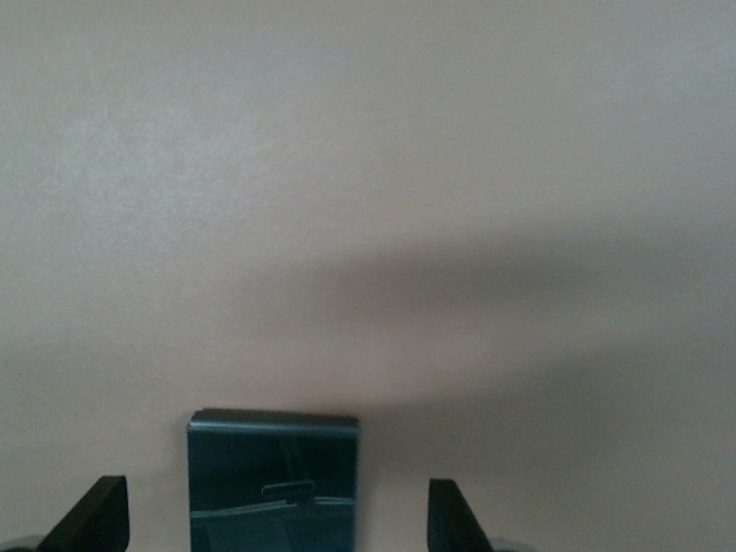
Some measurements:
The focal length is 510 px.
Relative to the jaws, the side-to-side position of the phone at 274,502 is 0.7 centimetres left.
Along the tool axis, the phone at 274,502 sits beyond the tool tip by 5.1 centimetres.
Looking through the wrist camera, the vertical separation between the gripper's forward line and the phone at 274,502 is 3.0 centimetres down.
